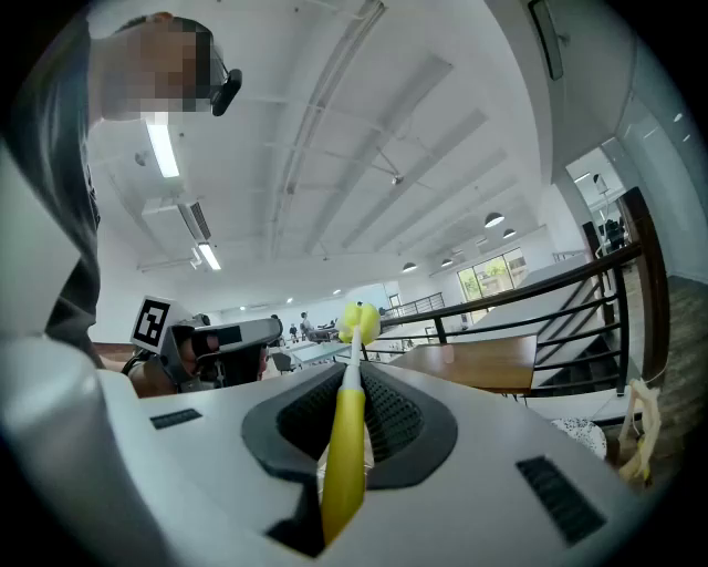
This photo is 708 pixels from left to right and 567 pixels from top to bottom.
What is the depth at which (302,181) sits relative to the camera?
2.781 meters

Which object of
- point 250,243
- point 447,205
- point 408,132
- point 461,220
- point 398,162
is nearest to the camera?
point 408,132

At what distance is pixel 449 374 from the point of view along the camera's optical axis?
75.9 cm

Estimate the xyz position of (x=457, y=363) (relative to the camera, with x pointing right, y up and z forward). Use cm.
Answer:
(64.5, -50.1, 84.5)

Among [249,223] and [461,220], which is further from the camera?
[461,220]

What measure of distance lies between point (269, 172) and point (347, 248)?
4.148 meters

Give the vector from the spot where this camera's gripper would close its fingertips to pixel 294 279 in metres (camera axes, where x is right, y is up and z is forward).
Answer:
(-1.880, 0.103, 5.325)

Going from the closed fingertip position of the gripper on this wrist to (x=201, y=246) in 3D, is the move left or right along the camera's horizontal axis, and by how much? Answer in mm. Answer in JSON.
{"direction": "left", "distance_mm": 2611}

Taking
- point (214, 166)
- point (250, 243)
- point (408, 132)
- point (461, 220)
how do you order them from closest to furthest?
point (214, 166), point (408, 132), point (250, 243), point (461, 220)

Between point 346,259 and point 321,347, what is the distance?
391.0 cm

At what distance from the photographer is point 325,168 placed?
2.693 m

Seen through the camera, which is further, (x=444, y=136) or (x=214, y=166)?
(x=444, y=136)

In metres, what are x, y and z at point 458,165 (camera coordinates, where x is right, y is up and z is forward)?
(2.590, 2.781, 3.107)

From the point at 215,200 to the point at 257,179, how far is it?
0.898 m

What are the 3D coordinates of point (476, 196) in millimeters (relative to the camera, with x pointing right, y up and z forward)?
(3987, 2691, 4213)

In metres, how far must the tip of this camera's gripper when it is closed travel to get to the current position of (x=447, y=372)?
0.996

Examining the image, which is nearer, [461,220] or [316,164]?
[316,164]

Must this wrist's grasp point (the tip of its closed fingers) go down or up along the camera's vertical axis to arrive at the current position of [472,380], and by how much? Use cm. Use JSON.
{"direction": "down", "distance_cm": 41.4}

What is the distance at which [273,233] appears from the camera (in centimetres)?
361.0

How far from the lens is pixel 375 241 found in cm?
636.8

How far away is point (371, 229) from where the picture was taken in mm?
5469

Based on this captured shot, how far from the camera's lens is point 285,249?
196.49 inches

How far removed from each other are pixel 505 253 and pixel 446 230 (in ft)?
8.298

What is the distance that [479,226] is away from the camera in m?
5.470

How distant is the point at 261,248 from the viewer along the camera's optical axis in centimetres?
439.2

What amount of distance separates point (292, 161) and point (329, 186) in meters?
1.247

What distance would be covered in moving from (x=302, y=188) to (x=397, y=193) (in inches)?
93.05
